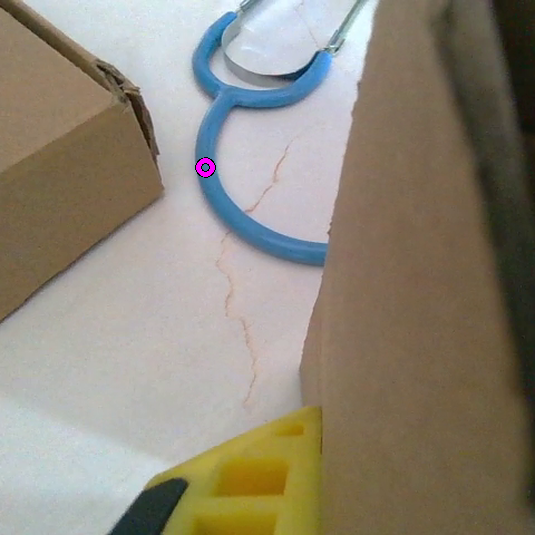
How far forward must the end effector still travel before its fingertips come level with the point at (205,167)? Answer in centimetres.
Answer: 12.3 centimetres
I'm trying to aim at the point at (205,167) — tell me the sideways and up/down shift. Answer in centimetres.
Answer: Left by 5.6 centimetres; up by 2.8 centimetres
